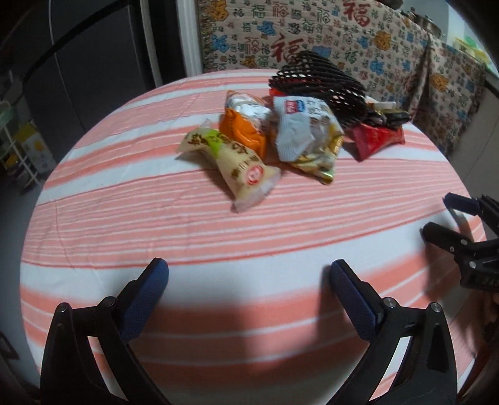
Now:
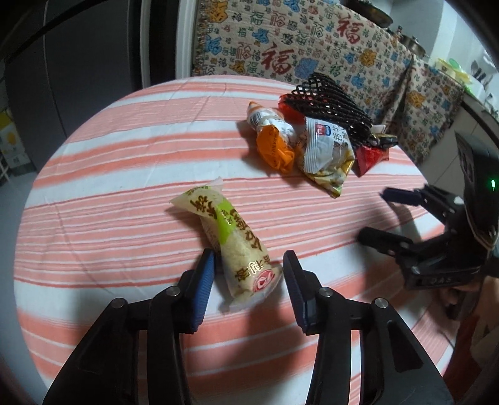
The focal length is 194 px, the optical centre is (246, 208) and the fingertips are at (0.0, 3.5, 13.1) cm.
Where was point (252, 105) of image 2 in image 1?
[229, 93]
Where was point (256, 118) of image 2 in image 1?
[229, 106]
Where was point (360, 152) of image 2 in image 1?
[358, 131]
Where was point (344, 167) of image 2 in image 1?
[332, 146]
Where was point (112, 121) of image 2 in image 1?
[110, 127]
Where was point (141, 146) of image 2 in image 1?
[126, 147]
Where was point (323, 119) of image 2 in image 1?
[303, 95]
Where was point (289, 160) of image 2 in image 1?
[256, 147]
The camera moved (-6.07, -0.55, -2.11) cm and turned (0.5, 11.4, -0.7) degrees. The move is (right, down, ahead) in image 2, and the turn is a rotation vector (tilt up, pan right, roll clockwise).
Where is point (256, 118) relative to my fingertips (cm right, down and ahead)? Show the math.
In image 1: (229, 106)
Lens distortion: noticeable, but triangulation still works here
Corrected for the turn = (229, 106) rotated by (-0.5, -11.4, 0.7) degrees = (190, 104)
Disparity in x = 190 - 256 = -66 px
Pixels from centre = 190 - 246 = -56 px
Depth = (focal length * move right - pixels from centre * move ahead) / disparity = (194 * (-6.07) - (-56) * (-2.11)) / (-66) = (-1177.58 - 118.16) / (-66) = -1295.74 / (-66) = 19.6 cm
Right of the camera ~ 1.1 cm
Down from the camera ~ -9.9 cm
Offset = (right, down, depth) - fingertips = (1.1, -9.9, 19.6) - (0.0, 3.5, 13.1) = (1.1, -13.4, 6.5) cm
Is that point where the fingertips would close? no
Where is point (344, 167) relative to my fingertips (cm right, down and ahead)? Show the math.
In image 1: (332, 146)
Lens distortion: too large to triangulate
Depth ~ 16.9 cm
Right of the camera ~ 9.5 cm
Down from the camera ~ -4.1 cm
Offset = (right, down, depth) - fingertips = (9.5, -4.1, 16.9) - (0.0, 3.5, 13.1) = (9.5, -7.6, 3.8) cm
Is that point where the fingertips would close? no
